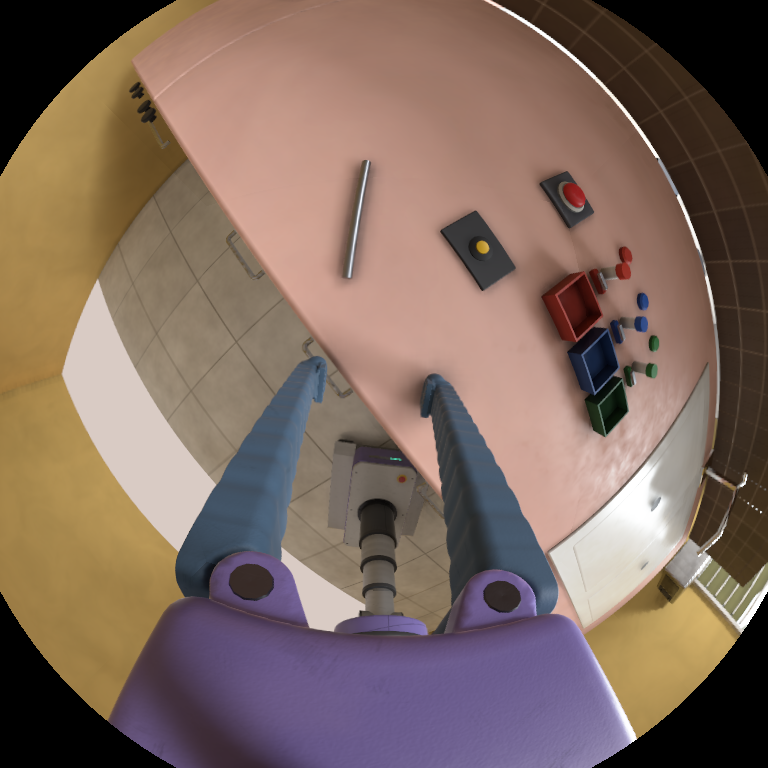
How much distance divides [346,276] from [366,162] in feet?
0.509

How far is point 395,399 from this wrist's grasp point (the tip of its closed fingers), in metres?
0.034

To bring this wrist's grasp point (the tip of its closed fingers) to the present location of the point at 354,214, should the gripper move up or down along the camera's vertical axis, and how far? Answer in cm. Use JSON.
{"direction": "up", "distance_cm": 19.6}

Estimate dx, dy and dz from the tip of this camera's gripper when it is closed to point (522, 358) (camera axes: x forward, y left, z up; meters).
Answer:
(0.009, -0.193, 0.036)

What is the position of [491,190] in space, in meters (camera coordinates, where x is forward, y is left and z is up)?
(0.261, -0.142, 0.255)

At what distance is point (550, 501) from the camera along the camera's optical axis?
14.60 inches

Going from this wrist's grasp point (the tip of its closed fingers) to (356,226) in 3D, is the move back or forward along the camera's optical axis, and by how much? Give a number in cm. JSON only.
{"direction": "back", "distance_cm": 4.2}

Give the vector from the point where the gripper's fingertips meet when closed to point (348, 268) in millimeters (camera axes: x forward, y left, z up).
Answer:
(-32, 28, 130)

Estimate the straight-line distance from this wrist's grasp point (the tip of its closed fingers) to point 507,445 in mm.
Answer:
209

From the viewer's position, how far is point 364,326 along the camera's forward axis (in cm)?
29.8

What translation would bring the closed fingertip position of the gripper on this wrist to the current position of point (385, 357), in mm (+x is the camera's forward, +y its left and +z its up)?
(4, -13, 33)

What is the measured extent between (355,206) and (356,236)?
0.129ft

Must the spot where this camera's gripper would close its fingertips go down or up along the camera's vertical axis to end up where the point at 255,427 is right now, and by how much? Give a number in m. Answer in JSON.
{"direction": "down", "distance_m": 0.018}

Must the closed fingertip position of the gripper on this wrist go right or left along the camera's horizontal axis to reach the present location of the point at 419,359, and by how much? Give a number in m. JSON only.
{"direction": "right", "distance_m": 0.053}

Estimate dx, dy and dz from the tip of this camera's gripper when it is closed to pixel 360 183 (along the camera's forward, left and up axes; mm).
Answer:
(-56, 17, 239)

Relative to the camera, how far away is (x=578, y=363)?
298 millimetres

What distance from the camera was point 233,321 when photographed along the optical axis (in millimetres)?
1187

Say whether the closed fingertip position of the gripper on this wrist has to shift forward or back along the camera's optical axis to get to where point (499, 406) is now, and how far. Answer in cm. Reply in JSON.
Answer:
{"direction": "forward", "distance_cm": 2.3}

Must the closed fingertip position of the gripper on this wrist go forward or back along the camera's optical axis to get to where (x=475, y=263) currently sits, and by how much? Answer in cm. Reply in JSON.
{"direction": "back", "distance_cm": 2.4}
